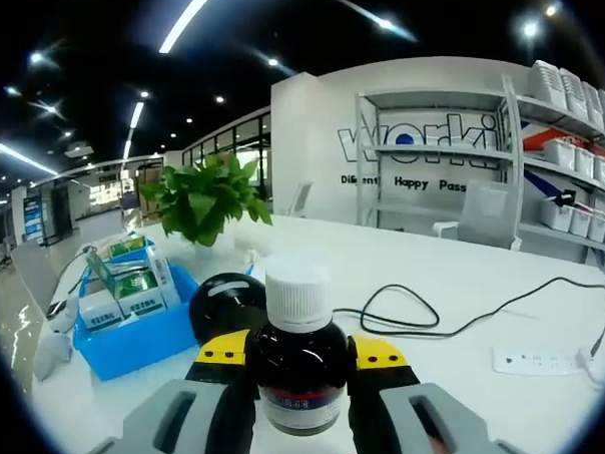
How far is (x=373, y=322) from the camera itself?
29.6 cm

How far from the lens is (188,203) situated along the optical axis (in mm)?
453

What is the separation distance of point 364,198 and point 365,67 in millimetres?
1779

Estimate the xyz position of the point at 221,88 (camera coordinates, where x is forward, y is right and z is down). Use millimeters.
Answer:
(3061, -1475, -2520)

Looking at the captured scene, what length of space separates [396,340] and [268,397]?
240 mm

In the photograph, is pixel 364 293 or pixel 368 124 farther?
pixel 368 124

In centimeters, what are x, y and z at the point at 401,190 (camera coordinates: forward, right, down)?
(222.5, 112.5, -42.0)

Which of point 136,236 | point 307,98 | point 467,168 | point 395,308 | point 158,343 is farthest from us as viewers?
point 307,98

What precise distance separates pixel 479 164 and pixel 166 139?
278.00 inches

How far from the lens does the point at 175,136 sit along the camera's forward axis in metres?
5.000

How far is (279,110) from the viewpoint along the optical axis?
2.869 meters

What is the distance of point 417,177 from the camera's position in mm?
2067

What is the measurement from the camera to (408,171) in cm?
212.1

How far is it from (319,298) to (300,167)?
9.446 ft

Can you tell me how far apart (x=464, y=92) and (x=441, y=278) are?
181.7 centimetres

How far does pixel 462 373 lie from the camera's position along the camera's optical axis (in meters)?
0.158

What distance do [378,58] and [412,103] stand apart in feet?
2.870

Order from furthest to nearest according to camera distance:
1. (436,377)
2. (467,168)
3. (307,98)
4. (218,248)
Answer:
(307,98)
(467,168)
(218,248)
(436,377)

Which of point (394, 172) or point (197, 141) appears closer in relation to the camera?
point (394, 172)

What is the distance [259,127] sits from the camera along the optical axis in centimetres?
414.4

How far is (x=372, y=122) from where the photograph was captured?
2192 millimetres

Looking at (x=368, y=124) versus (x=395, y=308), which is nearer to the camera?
(x=395, y=308)

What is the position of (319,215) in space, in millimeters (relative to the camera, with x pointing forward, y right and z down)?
(3032, 236, -158)
